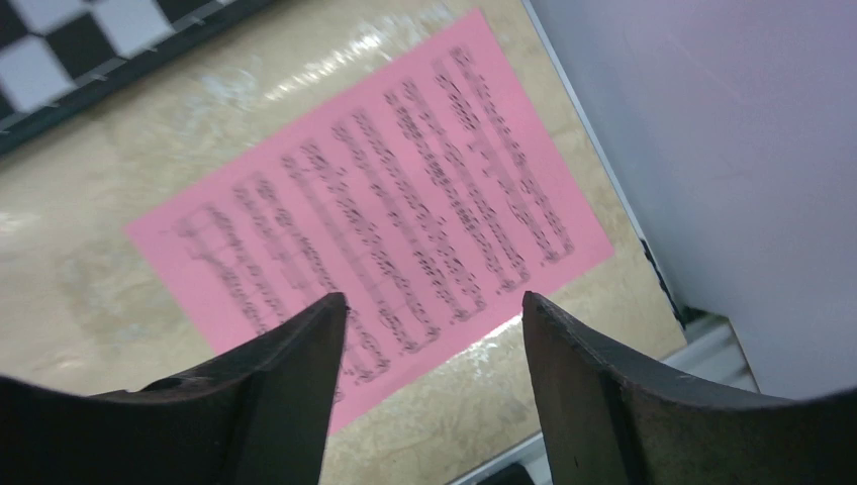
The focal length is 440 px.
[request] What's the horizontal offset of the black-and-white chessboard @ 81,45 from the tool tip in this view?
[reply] 22.6 cm to the left.
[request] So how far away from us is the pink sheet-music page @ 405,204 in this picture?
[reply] I'd say 32.7 cm.
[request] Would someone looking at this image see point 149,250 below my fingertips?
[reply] No.
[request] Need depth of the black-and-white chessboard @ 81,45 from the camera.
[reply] That's 27.8 cm.
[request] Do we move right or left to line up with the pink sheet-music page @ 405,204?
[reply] Going by the photo, left.
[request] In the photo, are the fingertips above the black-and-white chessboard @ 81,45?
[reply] No.
